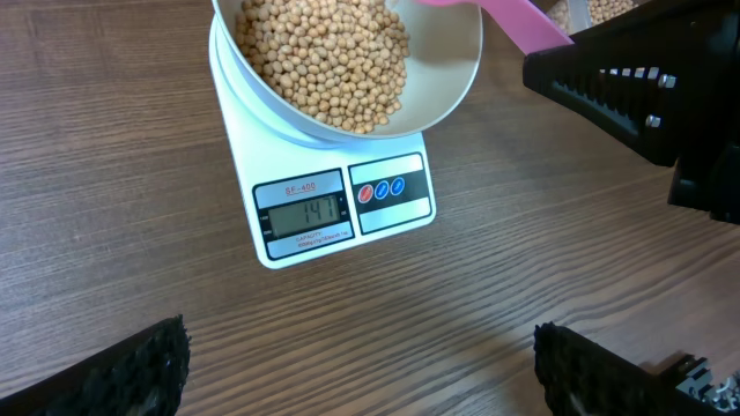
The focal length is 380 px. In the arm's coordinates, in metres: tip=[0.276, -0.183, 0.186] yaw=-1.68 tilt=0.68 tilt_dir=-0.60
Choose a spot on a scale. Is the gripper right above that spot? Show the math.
Scale: at (335, 195)
Spot straight below the gripper: (272, 286)
Error right in the image ≈ 0.041 m
Error up in the image ≈ 0.068 m
Image right, in the arm's axes = (cos(yaw), sin(yaw)) = (cos(-1.68), sin(-1.68)) = (-0.109, -0.994)
Image up, in the arm's axes = (-sin(yaw), cos(yaw)) = (0.994, -0.109)
Move = error right × image right + error up × image up = 0.041 × (-0.109, -0.994) + 0.068 × (0.994, -0.109) = (0.063, -0.048) m
New position = tip + move = (0.276, -0.183) + (0.063, -0.048) = (0.339, -0.231) m
Length of the move = √(0.063² + (-0.048)²) = 0.079 m
Lined up (within 0.02 m)? 0.079 ≥ 0.02, so no
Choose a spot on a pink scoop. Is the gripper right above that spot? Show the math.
Pink scoop: at (535, 34)
Spot straight below the gripper: (272, 286)
Error right in the image ≈ 0.097 m
Error up in the image ≈ 0.128 m
Image right, in the arm's axes = (cos(yaw), sin(yaw)) = (cos(-1.68), sin(-1.68)) = (-0.109, -0.994)
Image up, in the arm's axes = (-sin(yaw), cos(yaw)) = (0.994, -0.109)
Move = error right × image right + error up × image up = 0.097 × (-0.109, -0.994) + 0.128 × (0.994, -0.109) = (0.117, -0.110) m
New position = tip + move = (0.276, -0.183) + (0.117, -0.110) = (0.393, -0.293) m
Length of the move = √(0.117² + (-0.110)²) = 0.161 m
Lined up (within 0.02 m)? 0.161 ≥ 0.02, so no
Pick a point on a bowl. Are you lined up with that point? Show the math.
Bowl: at (443, 28)
Spot straight below the gripper: (272, 286)
Error right in the image ≈ 0.102 m
Error up in the image ≈ 0.187 m
Image right, in the arm's axes = (cos(yaw), sin(yaw)) = (cos(-1.68), sin(-1.68)) = (-0.109, -0.994)
Image up, in the arm's axes = (-sin(yaw), cos(yaw)) = (0.994, -0.109)
Move = error right × image right + error up × image up = 0.102 × (-0.109, -0.994) + 0.187 × (0.994, -0.109) = (0.175, -0.122) m
New position = tip + move = (0.276, -0.183) + (0.175, -0.122) = (0.451, -0.305) m
Length of the move = √(0.175² + (-0.122)²) = 0.213 m
Lined up (within 0.02 m)? 0.213 ≥ 0.02, so no
